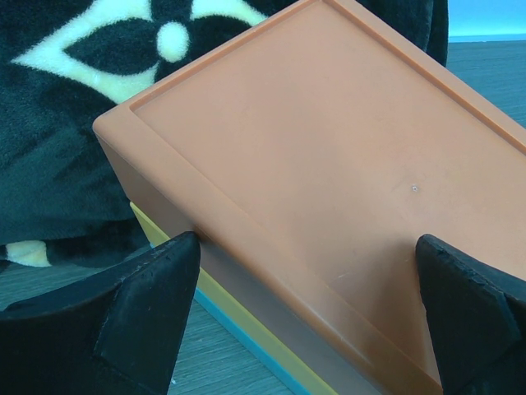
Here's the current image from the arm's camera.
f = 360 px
Q1. What's the distance between the gripper's fingertips and the orange box located at 373,164? Use metres.
A1. 0.047 metres

